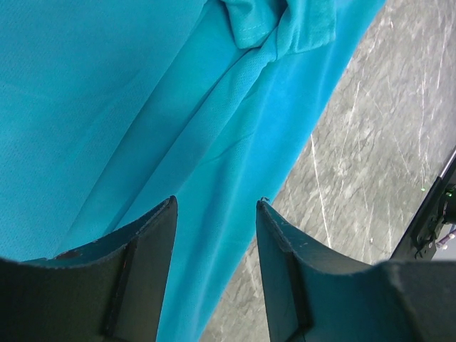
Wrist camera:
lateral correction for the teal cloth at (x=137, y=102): Left
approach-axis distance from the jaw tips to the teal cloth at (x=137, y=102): 5.5 centimeters
